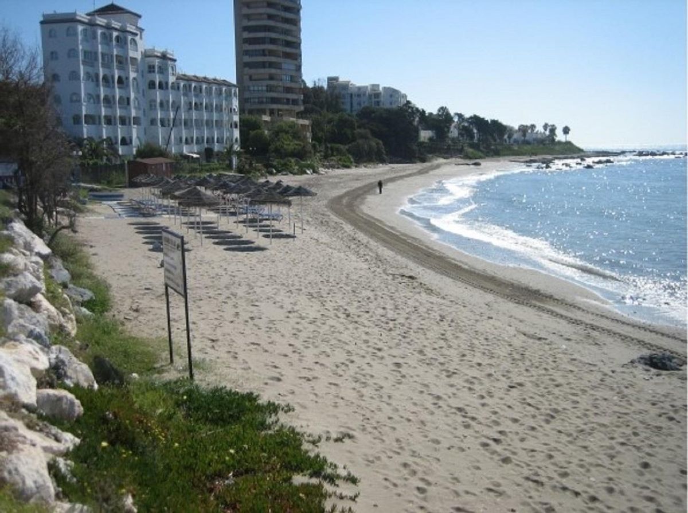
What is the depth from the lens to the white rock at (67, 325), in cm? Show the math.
Edge pixels: (66, 310), (69, 336)
Real span parallel to the image plane ≈ 38.6 cm
Span in the image = √((69 − 66)² + (336 − 310)²) = 26 px
Focal length ≈ 660 px
Distance = focal length × real span / span in the image = 660 × 38.6 / 26 = 979.8 cm
